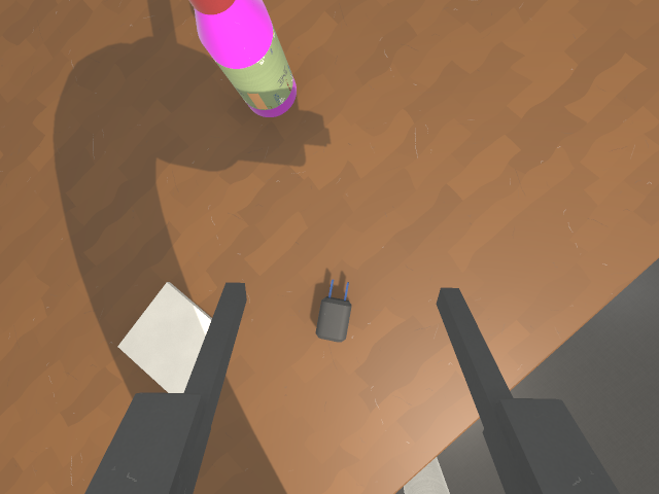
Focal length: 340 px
Q: How far into the scene is the bottle at (247, 53), counting from the camera? Use a full sentence.
A: The bottle at (247, 53) is at a depth of 21.8 cm.
Q: Could you estimate how far the tile at (168, 339) is from the camera? Use a full sentence.
A: In this image, the depth of the tile at (168, 339) is roughly 30.1 cm.
Q: For this image, determine the depth of pixel (57, 115). Use a full sentence.
A: From where the picture was taken, pixel (57, 115) is about 33.0 cm away.
Q: How far does the camera sit from pixel (470, 406)? Use a full sentence.
A: Pixel (470, 406) sits 27.5 cm from the camera.
Q: is pixel (634, 44) more distant from the lens than pixel (34, 242)
(Y/N)
A: N.
Q: Estimate the distance between the camera and the charger at (334, 317). Use a full sentence.
A: The distance from the camera to the charger at (334, 317) is 27.2 cm.
Q: Find the distance between pixel (21, 459) and the camera. Use a full sentence.
A: The distance between the lens and pixel (21, 459) is 31.5 cm.
